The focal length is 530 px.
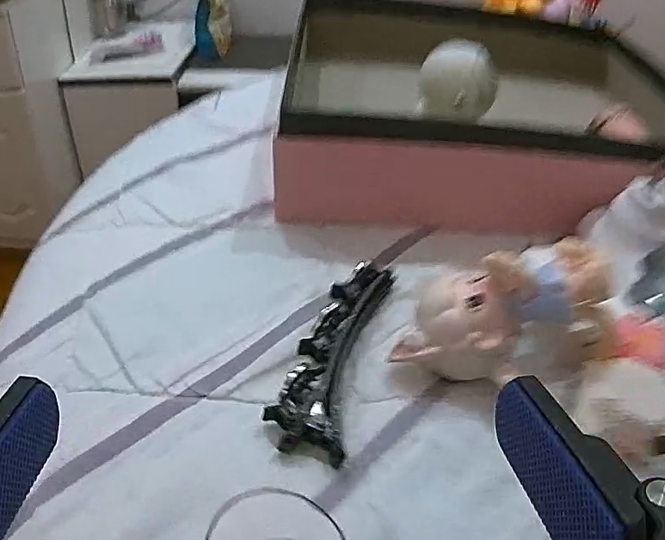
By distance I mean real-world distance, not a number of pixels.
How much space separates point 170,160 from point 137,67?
0.995 m

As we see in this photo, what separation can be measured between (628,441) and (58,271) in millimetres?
247

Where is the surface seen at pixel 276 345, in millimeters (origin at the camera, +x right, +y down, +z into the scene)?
(-21, 29, 201)

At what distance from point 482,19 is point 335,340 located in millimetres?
347

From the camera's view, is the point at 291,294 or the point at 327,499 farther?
the point at 291,294

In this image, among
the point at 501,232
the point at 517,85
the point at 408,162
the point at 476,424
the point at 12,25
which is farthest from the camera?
the point at 12,25

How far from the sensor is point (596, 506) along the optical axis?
70 mm

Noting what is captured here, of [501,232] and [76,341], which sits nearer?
[76,341]

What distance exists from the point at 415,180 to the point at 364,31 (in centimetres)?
23.1

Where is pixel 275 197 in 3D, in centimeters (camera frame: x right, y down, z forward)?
(-2.7, -3.5, 25.4)

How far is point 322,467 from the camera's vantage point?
6.44 inches

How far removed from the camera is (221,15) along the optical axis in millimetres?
1231

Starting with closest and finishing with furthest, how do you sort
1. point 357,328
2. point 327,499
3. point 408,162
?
point 327,499
point 357,328
point 408,162

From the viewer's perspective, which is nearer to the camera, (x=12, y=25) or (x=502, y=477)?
(x=502, y=477)

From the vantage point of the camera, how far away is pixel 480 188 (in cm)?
24.8

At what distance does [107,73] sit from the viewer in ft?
3.612

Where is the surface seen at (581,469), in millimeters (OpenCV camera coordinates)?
(43, 34, 79)

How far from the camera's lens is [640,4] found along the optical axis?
4.184 feet

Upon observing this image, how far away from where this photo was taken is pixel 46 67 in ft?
3.394

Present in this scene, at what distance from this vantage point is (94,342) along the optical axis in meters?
0.192

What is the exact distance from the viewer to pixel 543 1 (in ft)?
3.776

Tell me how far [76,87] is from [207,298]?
1.142m
